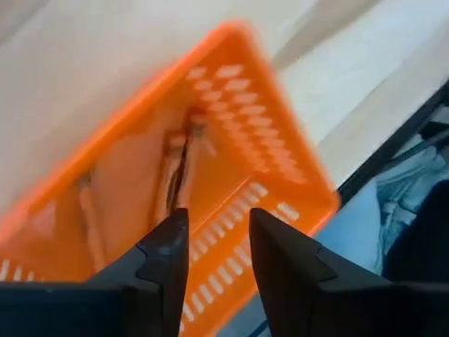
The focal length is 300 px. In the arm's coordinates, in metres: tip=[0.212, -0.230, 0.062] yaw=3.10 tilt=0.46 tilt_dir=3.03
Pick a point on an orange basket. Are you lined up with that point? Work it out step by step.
Orange basket: pixel (127, 178)
Going straight down, the gripper lands at: (156, 162)
Offset right in the image ≈ -0.017 m
Offset up in the image ≈ -0.007 m
Image right, in the arm's axes = (cos(yaw), sin(yaw)) = (cos(3.10), sin(3.10)) = (-0.999, 0.042)
Image up, in the arm's axes = (-sin(yaw), cos(yaw)) = (-0.042, -0.999)
Move = offset right · image right + offset up · image up = -0.017 · (-0.999, 0.042) + (-0.007) · (-0.042, -0.999) = (0.017, 0.006) m
New position = tip + move = (0.212, -0.230) + (0.017, 0.006) = (0.229, -0.224) m
Length of the move = √(0.017² + 0.006²) = 0.018 m
Lined up (within 0.02 m)? 0.018 < 0.02, so yes
